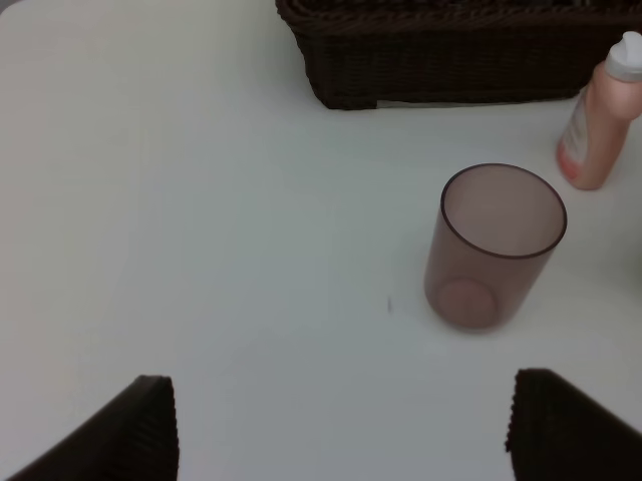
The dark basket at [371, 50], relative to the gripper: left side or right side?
Right, that's it.
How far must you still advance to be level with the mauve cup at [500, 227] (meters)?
0.248 meters forward.
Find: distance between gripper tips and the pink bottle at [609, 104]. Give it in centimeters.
The pink bottle at [609, 104] is 37.3 centimeters away.
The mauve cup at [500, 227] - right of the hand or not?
Yes
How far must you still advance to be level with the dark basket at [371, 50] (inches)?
15.2 inches along the approach axis.
